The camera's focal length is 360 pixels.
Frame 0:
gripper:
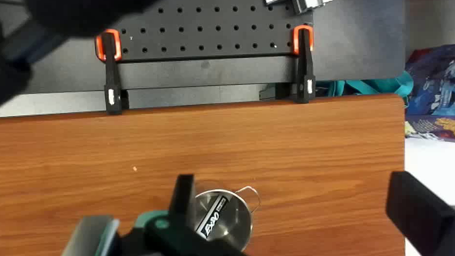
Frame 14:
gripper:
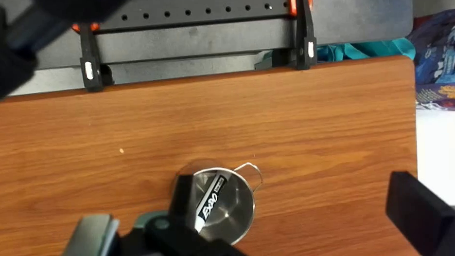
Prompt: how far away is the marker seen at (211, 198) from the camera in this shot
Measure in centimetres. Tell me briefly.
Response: It's 40.1 centimeters away.

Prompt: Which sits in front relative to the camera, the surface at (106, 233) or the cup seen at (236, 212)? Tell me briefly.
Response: The surface at (106, 233), by the look of it.

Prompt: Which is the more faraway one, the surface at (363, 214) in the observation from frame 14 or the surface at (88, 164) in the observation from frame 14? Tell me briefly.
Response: My answer is the surface at (363, 214) in the observation from frame 14.

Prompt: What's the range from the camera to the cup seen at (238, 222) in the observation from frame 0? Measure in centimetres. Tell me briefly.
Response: I'd say 49.2 centimeters.

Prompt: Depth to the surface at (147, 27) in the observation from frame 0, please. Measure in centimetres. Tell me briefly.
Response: It's roughly 48.1 centimeters from the lens.

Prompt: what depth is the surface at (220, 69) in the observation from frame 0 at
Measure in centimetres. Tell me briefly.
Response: That's 51.0 centimeters.

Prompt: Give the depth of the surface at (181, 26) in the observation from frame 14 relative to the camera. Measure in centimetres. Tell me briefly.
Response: Maybe 45.8 centimeters.

